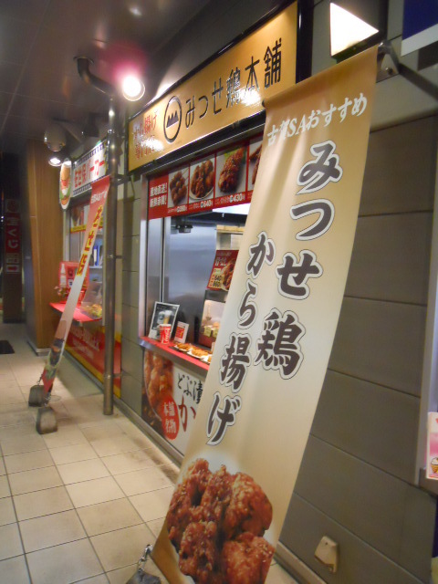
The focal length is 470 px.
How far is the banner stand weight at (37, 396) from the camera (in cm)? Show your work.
Edge pixels: (37, 383), (37, 407)
Physical size ≈ 22.3 cm
Apparent size = 407 - 383 = 24 px
Distance = focal length · physical size / apparent size = 470 · 22.3 / 24 = 436.7 cm
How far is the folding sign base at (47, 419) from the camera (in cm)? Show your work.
Edge pixels: (46, 405), (46, 434)
Physical size ≈ 23.3 cm
Apparent size = 434 - 405 = 29 px
Distance = focal length · physical size / apparent size = 470 · 23.3 / 29 = 377.6 cm
